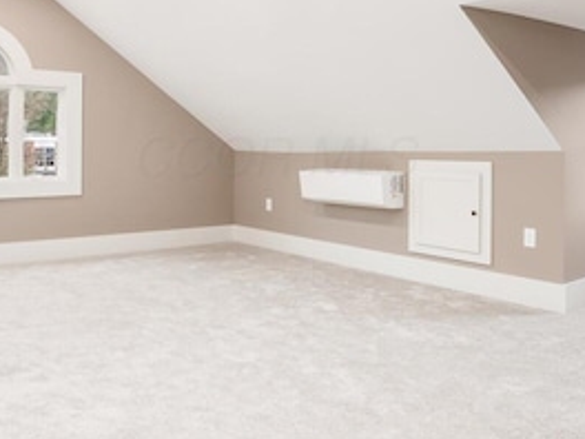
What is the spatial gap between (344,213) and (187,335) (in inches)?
97.7

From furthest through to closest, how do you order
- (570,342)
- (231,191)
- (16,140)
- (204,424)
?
(231,191)
(16,140)
(570,342)
(204,424)

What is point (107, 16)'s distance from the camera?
5.45 metres

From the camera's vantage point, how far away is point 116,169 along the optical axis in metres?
6.16

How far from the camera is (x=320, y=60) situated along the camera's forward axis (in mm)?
4565

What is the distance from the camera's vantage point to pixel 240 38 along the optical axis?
4784mm

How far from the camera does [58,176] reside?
587 cm

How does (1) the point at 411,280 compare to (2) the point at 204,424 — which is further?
(1) the point at 411,280

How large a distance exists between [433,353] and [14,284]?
10.0 feet

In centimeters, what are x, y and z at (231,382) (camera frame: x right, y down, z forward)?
(-26, 69, 291)

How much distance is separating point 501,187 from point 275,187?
99.2 inches

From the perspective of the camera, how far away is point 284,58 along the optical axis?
15.6 ft

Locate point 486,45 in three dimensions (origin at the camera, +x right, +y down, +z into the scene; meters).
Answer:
(1.09, -0.98, 3.65)

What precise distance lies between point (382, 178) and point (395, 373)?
232 centimetres

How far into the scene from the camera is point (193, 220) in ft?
22.1

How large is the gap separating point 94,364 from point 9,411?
56cm

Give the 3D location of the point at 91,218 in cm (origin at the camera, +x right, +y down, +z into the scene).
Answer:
(-186, -2, 606)

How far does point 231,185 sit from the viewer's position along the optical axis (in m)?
7.02

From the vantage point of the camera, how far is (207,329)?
3.71 m

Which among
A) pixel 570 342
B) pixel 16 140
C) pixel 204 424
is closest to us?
pixel 204 424

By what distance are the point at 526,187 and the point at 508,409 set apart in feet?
6.78

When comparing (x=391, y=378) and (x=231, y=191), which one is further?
(x=231, y=191)

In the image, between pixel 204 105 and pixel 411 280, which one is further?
pixel 204 105
